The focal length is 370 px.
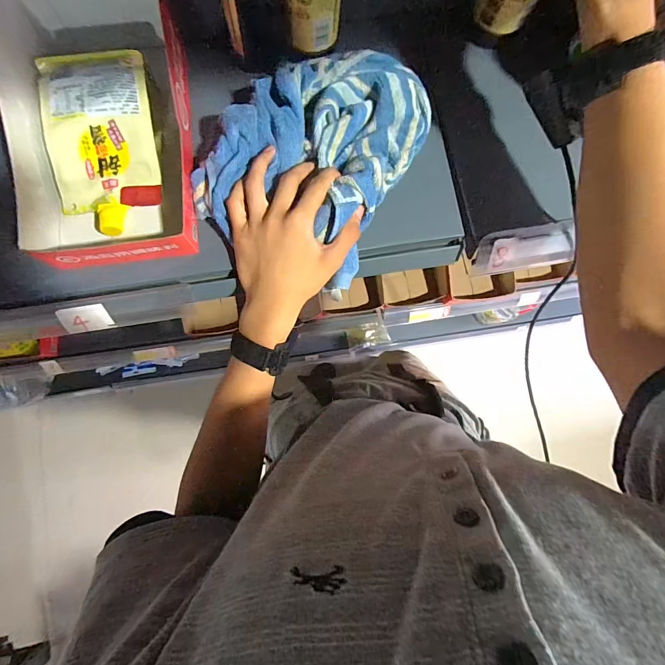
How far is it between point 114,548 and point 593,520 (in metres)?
0.36

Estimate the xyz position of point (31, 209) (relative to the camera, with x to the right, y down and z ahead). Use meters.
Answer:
(-0.297, -0.121, 0.333)

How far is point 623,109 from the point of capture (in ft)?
0.98

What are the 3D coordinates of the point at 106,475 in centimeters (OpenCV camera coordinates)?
(-100.4, 62.7, 156.1)

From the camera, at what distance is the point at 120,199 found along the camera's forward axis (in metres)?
0.37

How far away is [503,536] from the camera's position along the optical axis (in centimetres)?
20.0

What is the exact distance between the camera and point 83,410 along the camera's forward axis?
4.486 feet

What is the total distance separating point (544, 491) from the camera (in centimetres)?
24.0

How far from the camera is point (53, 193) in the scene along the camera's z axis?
0.36 meters

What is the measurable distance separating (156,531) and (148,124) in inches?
15.81

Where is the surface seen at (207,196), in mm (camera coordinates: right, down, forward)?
(-129, -139, 361)

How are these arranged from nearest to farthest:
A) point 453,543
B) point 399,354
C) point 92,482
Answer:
point 453,543
point 399,354
point 92,482

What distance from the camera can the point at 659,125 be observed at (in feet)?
0.95

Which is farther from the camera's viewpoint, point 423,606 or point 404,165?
point 404,165

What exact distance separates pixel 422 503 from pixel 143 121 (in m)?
0.43

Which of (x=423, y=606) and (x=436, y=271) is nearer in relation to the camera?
(x=423, y=606)

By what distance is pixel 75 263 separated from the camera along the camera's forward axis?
355mm

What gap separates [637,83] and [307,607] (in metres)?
0.41

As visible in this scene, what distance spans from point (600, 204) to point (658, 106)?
0.07m

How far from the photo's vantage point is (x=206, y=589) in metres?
0.23

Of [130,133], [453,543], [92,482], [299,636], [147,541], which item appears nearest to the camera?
[299,636]

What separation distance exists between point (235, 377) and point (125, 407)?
4.451 ft

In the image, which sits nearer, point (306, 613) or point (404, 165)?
point (306, 613)
